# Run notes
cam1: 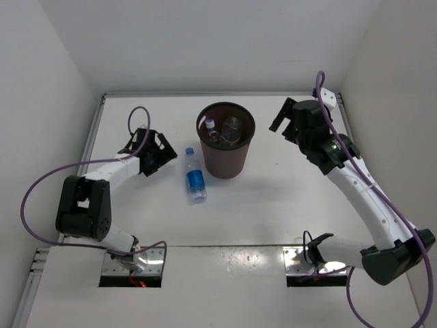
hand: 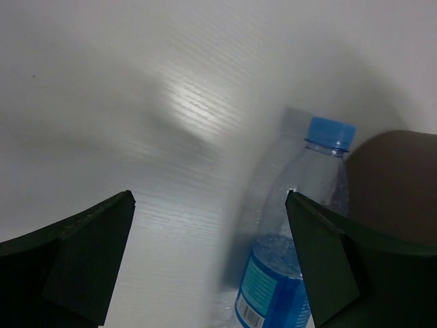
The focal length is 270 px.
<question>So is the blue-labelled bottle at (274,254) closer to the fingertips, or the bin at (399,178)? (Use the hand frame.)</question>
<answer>the blue-labelled bottle</answer>
